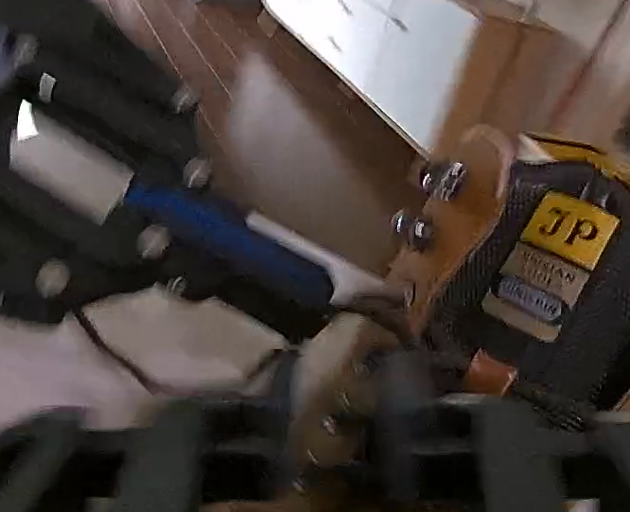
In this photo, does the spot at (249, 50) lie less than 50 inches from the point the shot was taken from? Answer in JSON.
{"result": false}
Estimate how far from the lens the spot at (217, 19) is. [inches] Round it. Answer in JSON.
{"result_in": 129}
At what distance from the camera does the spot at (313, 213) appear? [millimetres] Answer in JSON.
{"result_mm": 1983}
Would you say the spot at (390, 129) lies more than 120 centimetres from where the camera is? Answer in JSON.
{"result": true}
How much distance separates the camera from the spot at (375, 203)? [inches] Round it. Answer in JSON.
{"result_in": 84}
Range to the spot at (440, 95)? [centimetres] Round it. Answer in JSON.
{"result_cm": 214}
